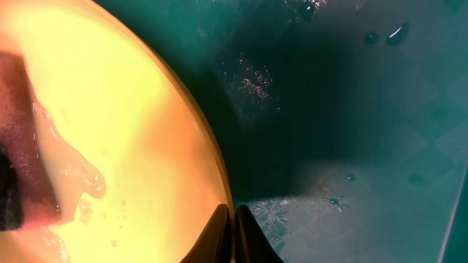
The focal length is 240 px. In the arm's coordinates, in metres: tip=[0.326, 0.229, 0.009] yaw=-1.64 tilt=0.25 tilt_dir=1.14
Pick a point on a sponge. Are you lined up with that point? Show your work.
Sponge: at (19, 146)
Going straight down, the gripper lands at: (238, 199)
Error right in the picture ~ -0.119 m
Error up in the picture ~ 0.014 m
Picture right, in the arm's axes = (cos(yaw), sin(yaw)) = (cos(-1.64), sin(-1.64)) = (-0.069, -0.998)
Picture up, in the arm's axes = (-sin(yaw), cos(yaw)) = (0.998, -0.069)
Move = error right * picture right + error up * picture up = -0.119 * (-0.069, -0.998) + 0.014 * (0.998, -0.069) = (0.022, 0.118) m
Goal = tip + move = (0.326, 0.229) + (0.022, 0.118) = (0.348, 0.347) m
Distance to move = sqrt(0.022**2 + 0.118**2) = 0.120 m
Lined up (within 0.02 m)? 0.120 >= 0.02, so no
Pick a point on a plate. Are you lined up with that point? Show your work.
Plate: at (110, 109)
Going straight down, the gripper lands at: (238, 199)
Error right in the picture ~ -0.061 m
Error up in the picture ~ 0.037 m
Picture right, in the arm's axes = (cos(yaw), sin(yaw)) = (cos(-1.64), sin(-1.64)) = (-0.069, -0.998)
Picture up, in the arm's axes = (-sin(yaw), cos(yaw)) = (0.998, -0.069)
Move = error right * picture right + error up * picture up = -0.061 * (-0.069, -0.998) + 0.037 * (0.998, -0.069) = (0.041, 0.058) m
Goal = tip + move = (0.326, 0.229) + (0.041, 0.058) = (0.367, 0.287) m
Distance to move = sqrt(0.041**2 + 0.058**2) = 0.071 m
Lined up (within 0.02 m)? 0.071 >= 0.02, so no
